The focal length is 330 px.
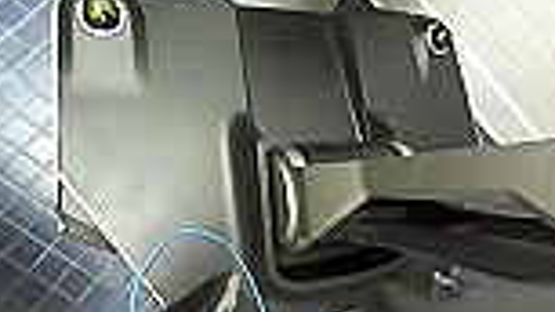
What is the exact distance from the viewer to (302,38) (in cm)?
54.6

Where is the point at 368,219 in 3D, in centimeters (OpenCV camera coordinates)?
(7.9, 5.6, 28.4)

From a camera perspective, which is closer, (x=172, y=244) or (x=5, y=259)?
(x=172, y=244)

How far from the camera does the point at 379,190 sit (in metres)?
0.249

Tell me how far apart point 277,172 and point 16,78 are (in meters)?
0.565

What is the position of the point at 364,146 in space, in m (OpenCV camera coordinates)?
(0.106, -0.011, 0.399)

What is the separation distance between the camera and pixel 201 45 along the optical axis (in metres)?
0.435

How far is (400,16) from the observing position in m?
0.574

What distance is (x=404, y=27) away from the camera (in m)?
0.573

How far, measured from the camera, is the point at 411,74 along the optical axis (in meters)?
0.558

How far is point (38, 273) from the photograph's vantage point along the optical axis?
0.584m

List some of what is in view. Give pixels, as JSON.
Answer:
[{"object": "thin blue cable", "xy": [190, 230]}]

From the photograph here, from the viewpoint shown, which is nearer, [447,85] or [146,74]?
[146,74]

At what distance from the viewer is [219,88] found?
429 millimetres

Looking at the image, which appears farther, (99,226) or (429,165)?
(99,226)

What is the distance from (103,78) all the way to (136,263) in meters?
0.218

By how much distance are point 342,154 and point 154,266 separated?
0.802 feet

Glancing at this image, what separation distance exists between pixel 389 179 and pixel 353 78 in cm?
33.0
